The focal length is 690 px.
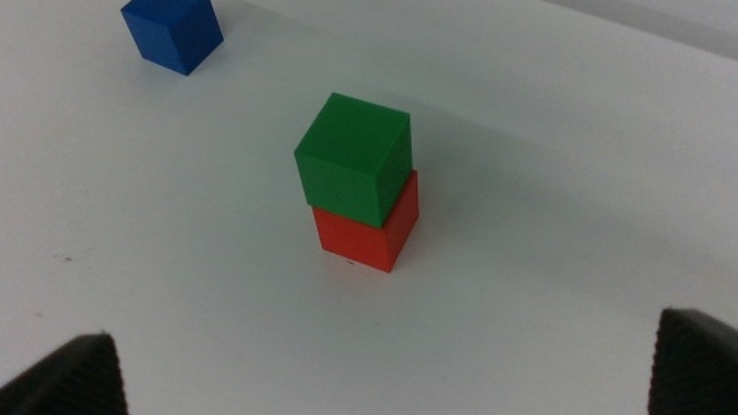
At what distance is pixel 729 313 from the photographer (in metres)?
0.415

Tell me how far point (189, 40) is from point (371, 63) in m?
0.145

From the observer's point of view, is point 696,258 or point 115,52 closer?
point 696,258

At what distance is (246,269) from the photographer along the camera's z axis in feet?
1.485

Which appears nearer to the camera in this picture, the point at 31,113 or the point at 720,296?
the point at 720,296

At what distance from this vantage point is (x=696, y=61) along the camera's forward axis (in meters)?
0.532

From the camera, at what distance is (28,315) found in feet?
1.465

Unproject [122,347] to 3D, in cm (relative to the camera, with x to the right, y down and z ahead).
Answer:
(-15.3, 8.7, 43.0)

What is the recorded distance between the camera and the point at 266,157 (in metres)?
0.500

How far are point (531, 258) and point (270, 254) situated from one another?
170 millimetres

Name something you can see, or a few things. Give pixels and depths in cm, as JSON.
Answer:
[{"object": "blue cube", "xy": [174, 23], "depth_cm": 52.9}]

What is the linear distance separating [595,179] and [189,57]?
0.325 metres

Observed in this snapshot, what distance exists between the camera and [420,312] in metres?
0.428

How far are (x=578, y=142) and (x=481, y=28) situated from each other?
0.135 m

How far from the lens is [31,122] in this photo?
1.755ft

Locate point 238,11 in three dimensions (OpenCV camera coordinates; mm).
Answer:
(-112, -168, 590)

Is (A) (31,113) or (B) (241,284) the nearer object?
(B) (241,284)

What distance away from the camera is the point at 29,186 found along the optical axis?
0.503m
